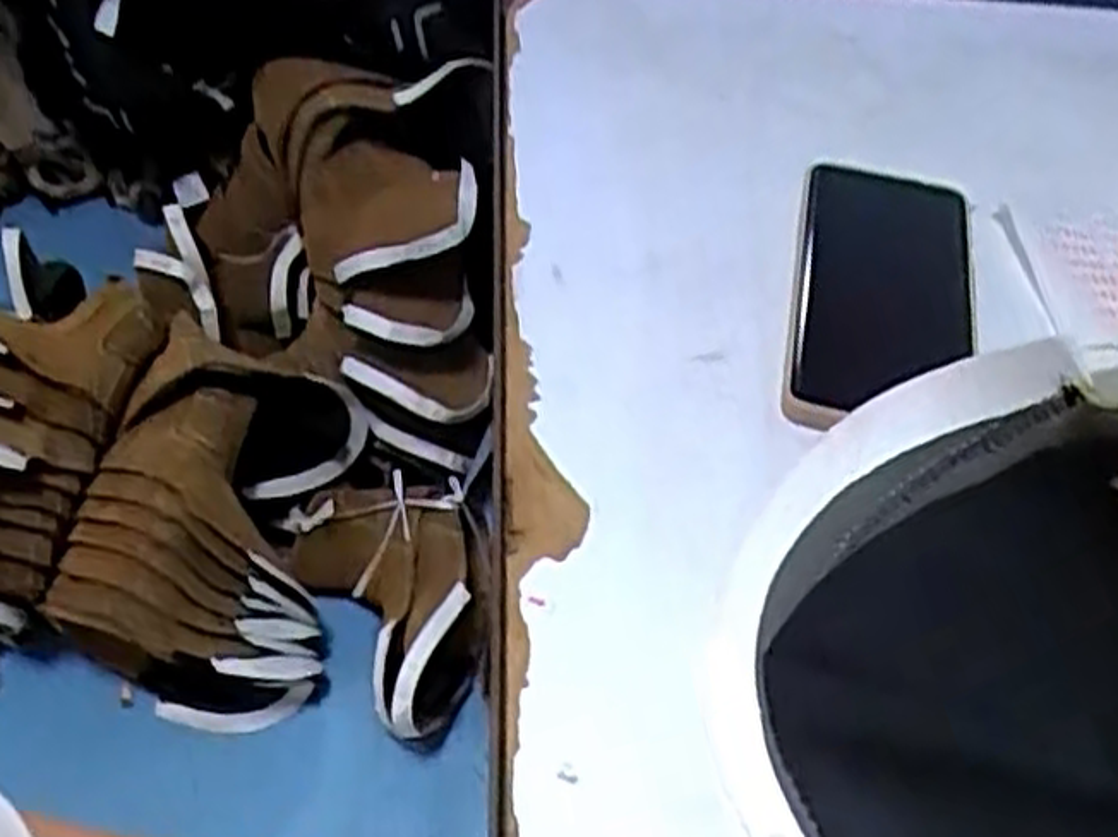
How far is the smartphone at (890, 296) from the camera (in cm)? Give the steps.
Edges: (825, 164), (825, 430)
True span across the view ≈ 11.5 cm
Span in the image = 430 - 164 = 266 px
Focal length ≈ 1160 px
Distance = focal length * true span / span in the image = 1160 * 11.5 / 266 = 50.2 cm
